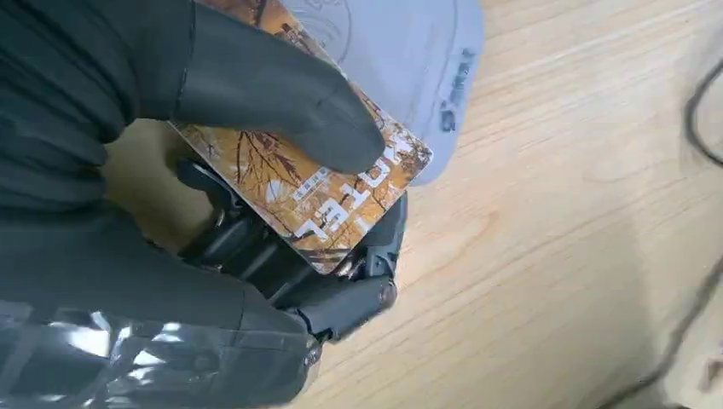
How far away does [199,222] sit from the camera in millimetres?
179

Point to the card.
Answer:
(328, 192)

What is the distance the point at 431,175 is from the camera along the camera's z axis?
203mm

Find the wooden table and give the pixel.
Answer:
(580, 214)
